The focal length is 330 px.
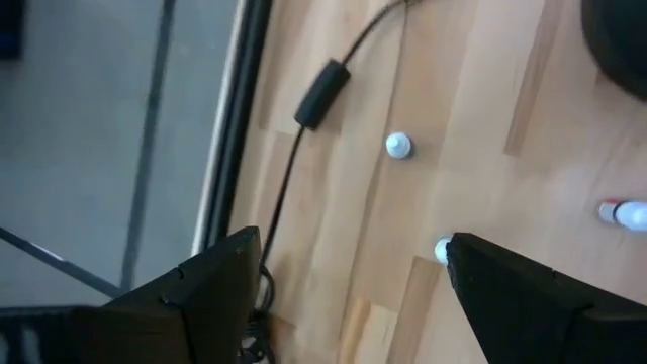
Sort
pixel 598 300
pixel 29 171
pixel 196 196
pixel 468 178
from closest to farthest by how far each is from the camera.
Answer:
1. pixel 598 300
2. pixel 468 178
3. pixel 196 196
4. pixel 29 171

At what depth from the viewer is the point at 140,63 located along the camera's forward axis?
1455 mm

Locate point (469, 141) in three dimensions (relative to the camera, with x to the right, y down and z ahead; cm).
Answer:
(11.1, -3.4, 25.3)

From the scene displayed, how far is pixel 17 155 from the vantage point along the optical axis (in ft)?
5.96

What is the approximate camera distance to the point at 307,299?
308 millimetres

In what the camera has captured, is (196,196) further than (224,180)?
Yes

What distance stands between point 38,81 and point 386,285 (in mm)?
2225

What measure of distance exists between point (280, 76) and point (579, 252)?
281 mm

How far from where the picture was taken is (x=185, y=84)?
1.36m

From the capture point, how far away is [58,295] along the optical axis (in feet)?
5.81

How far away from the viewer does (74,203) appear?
5.498 ft

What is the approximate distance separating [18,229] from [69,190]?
1.710ft

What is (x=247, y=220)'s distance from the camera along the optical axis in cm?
32.4

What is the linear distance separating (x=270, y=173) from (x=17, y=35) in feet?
7.60

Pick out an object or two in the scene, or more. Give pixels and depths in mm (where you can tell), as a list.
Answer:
- black cable [322, 98]
- small white-capped bottle [398, 147]: 249 mm

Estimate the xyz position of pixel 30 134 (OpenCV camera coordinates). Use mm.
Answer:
(-1610, -273, 1764)

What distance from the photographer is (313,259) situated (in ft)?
1.00

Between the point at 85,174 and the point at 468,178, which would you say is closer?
the point at 468,178
